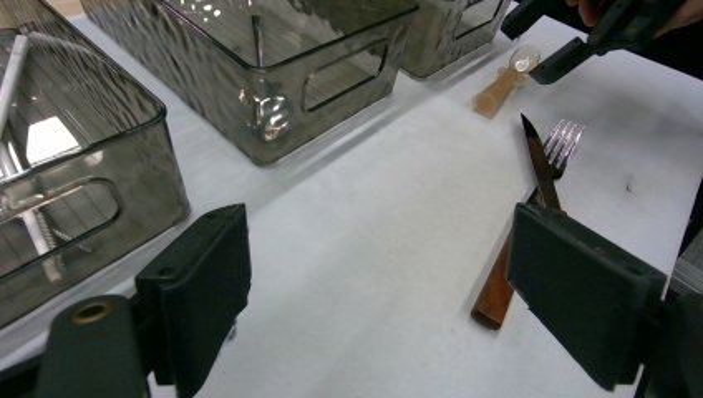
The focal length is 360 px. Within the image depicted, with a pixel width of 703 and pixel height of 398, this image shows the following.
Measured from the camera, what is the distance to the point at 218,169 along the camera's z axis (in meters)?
0.24

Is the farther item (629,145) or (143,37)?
(629,145)

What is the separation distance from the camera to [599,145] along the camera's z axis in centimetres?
32.1

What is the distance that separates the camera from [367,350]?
7.18 inches

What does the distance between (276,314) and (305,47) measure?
0.855 ft

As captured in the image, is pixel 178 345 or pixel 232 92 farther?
pixel 232 92

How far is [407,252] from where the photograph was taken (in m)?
0.22

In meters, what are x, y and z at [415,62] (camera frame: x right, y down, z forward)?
(0.059, -0.127, 0.333)

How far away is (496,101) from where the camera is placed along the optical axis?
1.057ft

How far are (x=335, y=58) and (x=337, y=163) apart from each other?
7.1 centimetres

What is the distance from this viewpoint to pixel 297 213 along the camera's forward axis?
229 millimetres

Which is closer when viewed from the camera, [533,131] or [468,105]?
[533,131]

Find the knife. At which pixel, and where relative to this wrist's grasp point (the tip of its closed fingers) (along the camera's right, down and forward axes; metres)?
[538, 151], offset (0.142, -0.046, 0.178)

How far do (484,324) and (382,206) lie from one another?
0.09 meters

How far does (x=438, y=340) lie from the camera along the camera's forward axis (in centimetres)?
19.1

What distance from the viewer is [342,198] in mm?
242

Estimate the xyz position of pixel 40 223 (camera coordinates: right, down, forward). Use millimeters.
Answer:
(-164, 12, 188)

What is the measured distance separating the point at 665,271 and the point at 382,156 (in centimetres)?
20.8
